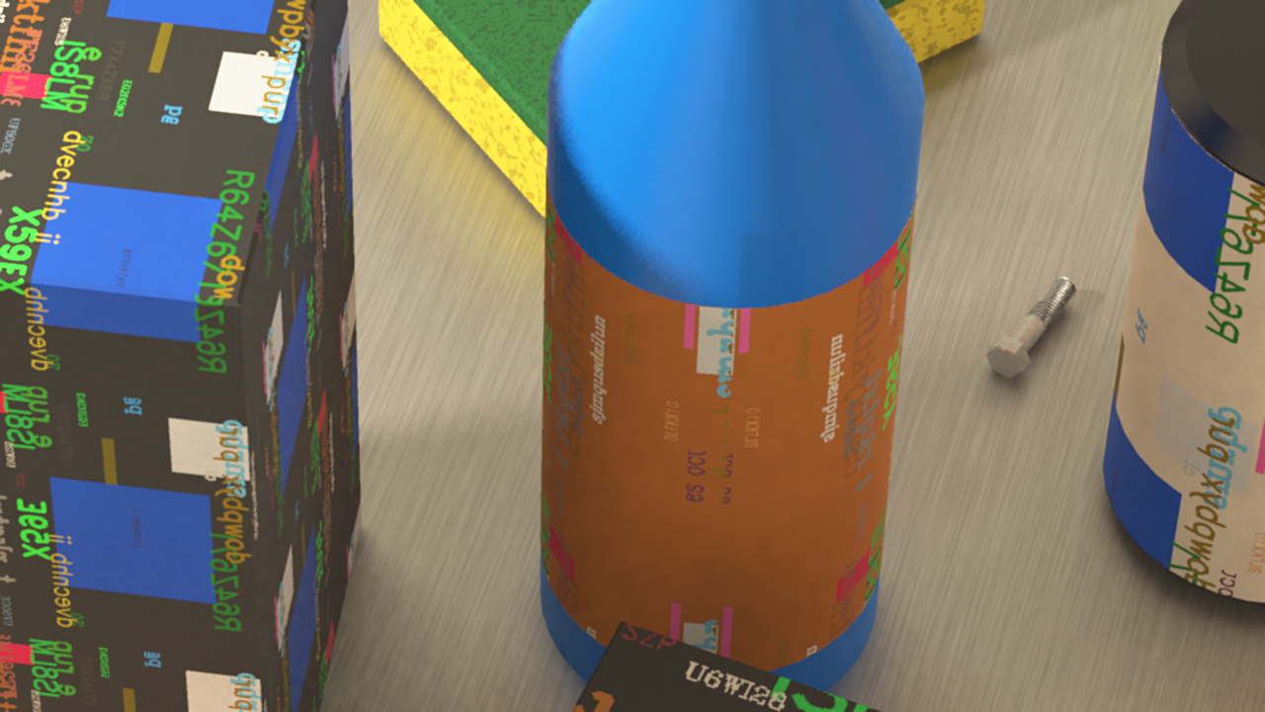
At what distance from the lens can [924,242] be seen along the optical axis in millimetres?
1049

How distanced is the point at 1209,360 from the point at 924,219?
0.127m

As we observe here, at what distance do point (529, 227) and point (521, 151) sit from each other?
0.054 ft

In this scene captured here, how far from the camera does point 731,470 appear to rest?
908mm

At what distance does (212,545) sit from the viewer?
0.850m

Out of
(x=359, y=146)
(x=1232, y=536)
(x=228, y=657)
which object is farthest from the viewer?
(x=359, y=146)

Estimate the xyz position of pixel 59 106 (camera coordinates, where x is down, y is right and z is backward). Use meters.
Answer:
(-0.041, -0.094, -0.831)

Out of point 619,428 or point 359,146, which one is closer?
point 619,428

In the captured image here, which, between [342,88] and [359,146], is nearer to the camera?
[342,88]

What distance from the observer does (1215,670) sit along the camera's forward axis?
0.976m

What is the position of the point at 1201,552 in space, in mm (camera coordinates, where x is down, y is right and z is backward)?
(38, 109, -976)

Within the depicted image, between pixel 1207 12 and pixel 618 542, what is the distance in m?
0.145

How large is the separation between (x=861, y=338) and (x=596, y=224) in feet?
0.179

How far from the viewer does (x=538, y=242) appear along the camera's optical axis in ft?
3.432

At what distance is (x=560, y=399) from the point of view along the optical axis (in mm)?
922

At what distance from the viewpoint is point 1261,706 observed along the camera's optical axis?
0.971m

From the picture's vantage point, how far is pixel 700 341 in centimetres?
88.3

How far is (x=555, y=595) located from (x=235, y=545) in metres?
0.128

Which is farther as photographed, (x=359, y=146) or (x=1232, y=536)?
(x=359, y=146)

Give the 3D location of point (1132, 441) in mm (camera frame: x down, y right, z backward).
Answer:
(16, 96, -976)

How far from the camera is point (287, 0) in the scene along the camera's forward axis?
0.848 meters

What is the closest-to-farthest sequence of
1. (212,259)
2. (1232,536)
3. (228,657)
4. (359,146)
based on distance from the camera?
(212,259)
(228,657)
(1232,536)
(359,146)

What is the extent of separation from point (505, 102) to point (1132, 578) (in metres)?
0.164
